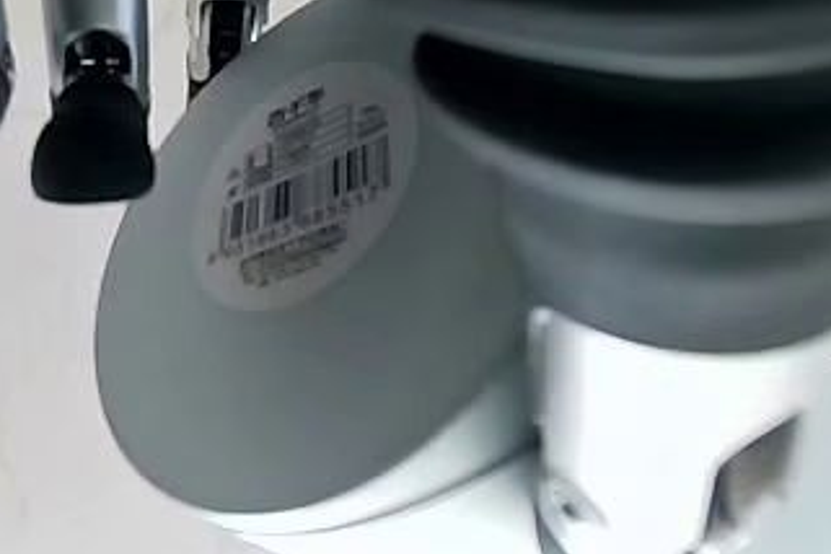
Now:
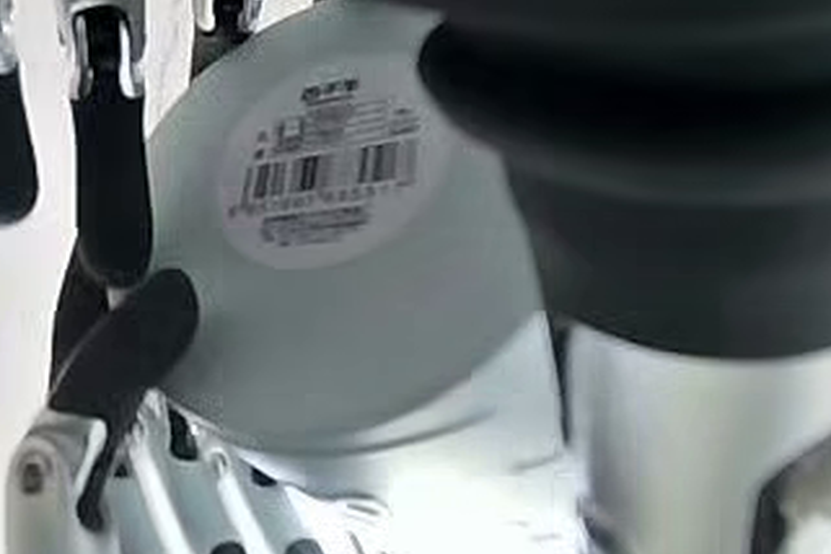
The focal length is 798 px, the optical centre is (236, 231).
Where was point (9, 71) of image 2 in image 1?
moved
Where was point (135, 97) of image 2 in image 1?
moved
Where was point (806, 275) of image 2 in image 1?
on the gripper
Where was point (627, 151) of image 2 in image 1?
on the gripper
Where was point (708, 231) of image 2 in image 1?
on the gripper
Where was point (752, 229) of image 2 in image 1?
on the gripper
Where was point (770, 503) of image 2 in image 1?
on the gripper
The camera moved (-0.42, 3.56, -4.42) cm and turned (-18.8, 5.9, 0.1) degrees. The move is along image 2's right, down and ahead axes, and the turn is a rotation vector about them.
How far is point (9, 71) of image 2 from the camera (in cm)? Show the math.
In image 1: it moved, so can't triangulate
Estimated depth ≈ 14.2 cm
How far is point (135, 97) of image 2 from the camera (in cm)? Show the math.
In image 1: it moved, so can't triangulate
Estimated depth ≈ 14.6 cm
